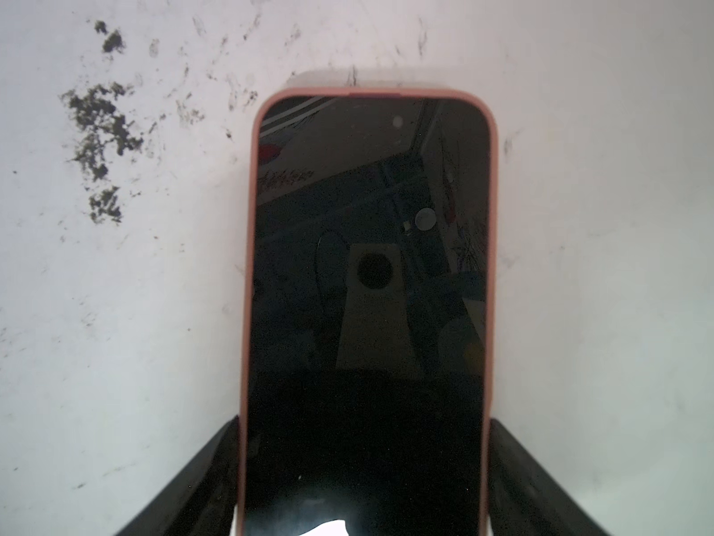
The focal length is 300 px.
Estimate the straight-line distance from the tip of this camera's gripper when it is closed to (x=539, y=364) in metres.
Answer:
0.062

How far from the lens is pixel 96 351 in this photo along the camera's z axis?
4.16 inches

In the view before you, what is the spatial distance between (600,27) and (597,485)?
0.462ft

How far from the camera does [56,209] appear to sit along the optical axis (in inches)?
4.24

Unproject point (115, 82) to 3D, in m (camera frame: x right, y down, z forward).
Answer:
(-0.085, -0.061, 0.107)

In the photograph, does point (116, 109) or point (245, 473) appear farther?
point (116, 109)

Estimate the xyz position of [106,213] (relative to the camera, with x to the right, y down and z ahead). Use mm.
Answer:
(-87, -18, 107)

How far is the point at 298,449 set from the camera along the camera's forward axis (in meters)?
0.086

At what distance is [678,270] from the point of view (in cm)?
9.5

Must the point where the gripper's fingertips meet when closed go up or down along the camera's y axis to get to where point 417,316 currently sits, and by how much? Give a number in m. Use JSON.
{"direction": "up", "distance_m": 0.036}

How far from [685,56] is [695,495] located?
133mm

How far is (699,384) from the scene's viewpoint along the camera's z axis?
0.094 meters

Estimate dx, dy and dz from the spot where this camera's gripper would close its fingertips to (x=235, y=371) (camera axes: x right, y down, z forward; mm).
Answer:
(-42, -16, 8)

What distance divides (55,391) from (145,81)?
10.6cm

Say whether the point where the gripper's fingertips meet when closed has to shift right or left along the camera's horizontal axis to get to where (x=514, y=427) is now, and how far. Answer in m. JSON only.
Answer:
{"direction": "right", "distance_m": 0.050}

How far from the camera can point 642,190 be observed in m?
0.096

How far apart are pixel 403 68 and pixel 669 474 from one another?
0.151 meters

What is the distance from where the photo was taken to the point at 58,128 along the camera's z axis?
0.108 meters

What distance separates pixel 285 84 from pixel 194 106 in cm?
3.3

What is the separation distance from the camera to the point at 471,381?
86 mm

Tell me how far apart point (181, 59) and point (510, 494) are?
0.160 meters

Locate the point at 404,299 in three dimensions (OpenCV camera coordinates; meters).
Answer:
(0.014, 0.008, 0.087)

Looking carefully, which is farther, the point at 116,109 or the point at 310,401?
the point at 116,109

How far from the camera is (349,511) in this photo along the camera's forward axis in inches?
3.33
